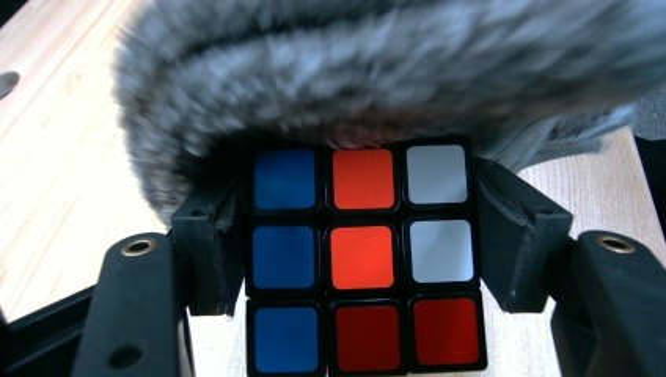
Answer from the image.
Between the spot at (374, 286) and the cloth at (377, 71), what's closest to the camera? cloth at (377, 71)
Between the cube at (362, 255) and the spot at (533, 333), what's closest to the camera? cube at (362, 255)
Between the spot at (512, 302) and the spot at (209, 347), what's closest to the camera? spot at (512, 302)
